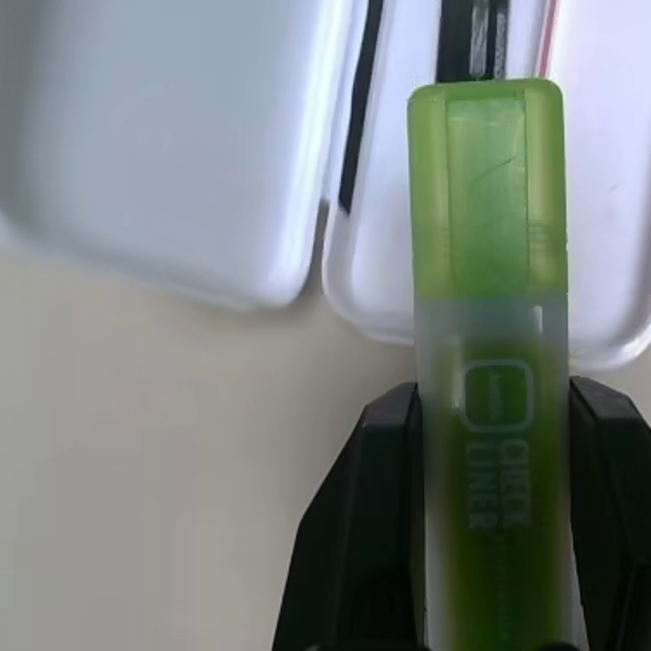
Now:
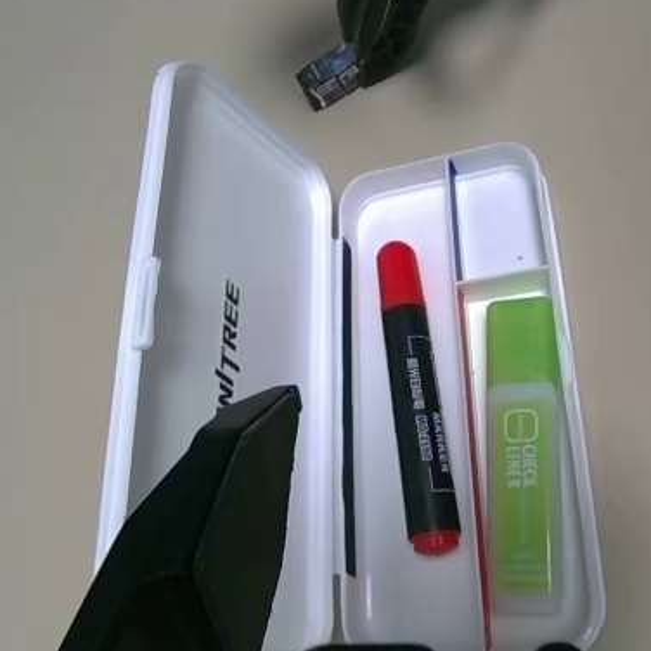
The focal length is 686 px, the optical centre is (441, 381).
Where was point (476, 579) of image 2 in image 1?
hidden
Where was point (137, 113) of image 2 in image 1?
out of view
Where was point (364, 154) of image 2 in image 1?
out of view
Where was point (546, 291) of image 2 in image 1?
out of view
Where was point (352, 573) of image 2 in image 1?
[347, 207]
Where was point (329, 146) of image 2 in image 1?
out of view
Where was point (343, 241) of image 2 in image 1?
out of view
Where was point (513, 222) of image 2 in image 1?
out of view
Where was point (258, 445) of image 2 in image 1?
on the gripper
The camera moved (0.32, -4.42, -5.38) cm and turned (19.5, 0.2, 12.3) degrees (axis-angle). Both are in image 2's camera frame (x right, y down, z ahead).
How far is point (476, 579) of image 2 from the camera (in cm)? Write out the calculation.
Same point in image 1: hidden, so can't triangulate
Depth ≈ 22.9 cm
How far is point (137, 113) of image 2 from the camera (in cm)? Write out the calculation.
Same point in image 1: out of view, so can't triangulate
Depth ≈ 35.2 cm
